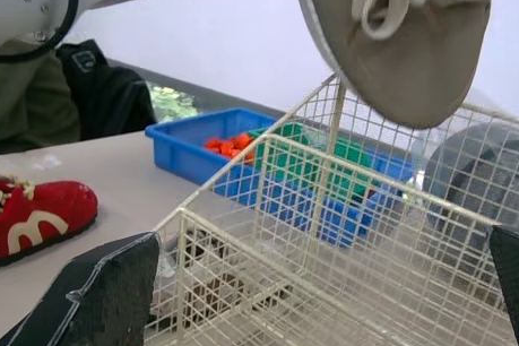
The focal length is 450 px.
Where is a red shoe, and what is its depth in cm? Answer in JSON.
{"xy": [11, 217], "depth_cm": 40.8}
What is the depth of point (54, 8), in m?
0.258
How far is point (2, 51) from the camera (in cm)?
27.3
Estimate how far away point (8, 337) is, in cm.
6.1
